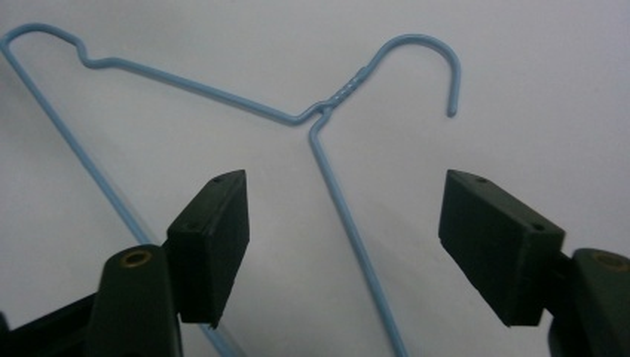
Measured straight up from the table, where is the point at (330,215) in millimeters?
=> It's 0 millimeters up.
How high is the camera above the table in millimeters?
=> The camera is at 156 millimeters.
